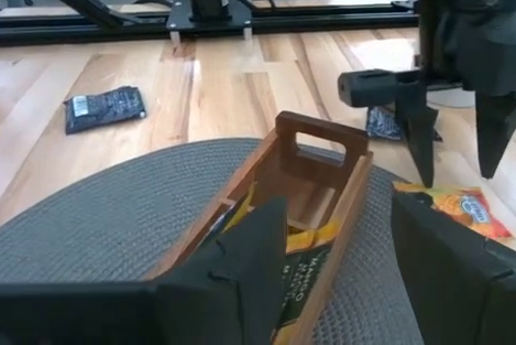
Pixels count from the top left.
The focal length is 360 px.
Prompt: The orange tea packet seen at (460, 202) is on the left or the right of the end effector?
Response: right

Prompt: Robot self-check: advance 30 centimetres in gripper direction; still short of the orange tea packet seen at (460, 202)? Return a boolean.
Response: false

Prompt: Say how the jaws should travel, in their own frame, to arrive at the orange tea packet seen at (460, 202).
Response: right by 10.7 centimetres / down by 8.1 centimetres / forward by 15.1 centimetres

